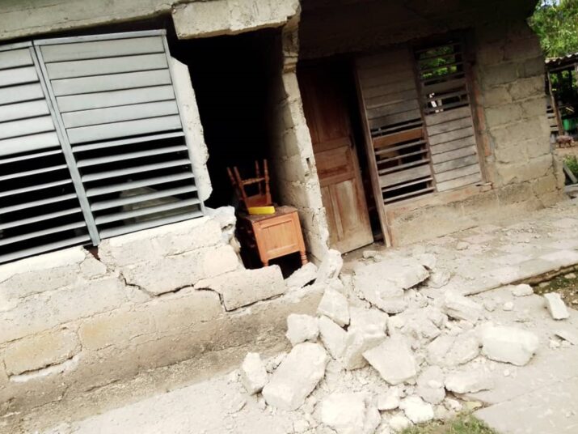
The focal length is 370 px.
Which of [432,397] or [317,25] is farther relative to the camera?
[317,25]

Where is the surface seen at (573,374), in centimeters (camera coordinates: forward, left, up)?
(242, -184, -102)

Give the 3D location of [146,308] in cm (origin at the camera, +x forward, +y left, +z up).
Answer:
(288, 111, -71)

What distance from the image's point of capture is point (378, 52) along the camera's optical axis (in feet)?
15.6

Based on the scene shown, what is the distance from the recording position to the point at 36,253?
2704 mm

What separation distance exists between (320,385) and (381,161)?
124 inches

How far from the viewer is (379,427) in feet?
7.60

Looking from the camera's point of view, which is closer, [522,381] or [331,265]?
[522,381]

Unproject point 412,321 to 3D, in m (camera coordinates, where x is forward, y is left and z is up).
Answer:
(2.96, -0.98, -0.83)

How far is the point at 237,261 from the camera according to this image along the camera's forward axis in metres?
3.04

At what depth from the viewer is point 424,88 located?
5003 mm

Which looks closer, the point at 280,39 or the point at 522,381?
the point at 522,381

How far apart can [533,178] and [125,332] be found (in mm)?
5513

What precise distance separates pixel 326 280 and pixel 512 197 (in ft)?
11.6

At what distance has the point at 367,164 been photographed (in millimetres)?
5486

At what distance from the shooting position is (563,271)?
12.0 feet

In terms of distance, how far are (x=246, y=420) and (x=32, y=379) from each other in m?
1.62

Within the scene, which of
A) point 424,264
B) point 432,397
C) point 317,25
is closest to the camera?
point 432,397

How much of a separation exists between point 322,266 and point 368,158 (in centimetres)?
214

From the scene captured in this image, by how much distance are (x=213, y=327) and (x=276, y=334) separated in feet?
1.76

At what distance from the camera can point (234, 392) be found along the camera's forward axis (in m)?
2.78

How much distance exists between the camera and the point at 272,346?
3168 mm

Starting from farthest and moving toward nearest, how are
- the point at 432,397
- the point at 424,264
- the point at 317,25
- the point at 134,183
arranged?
the point at 317,25
the point at 424,264
the point at 134,183
the point at 432,397
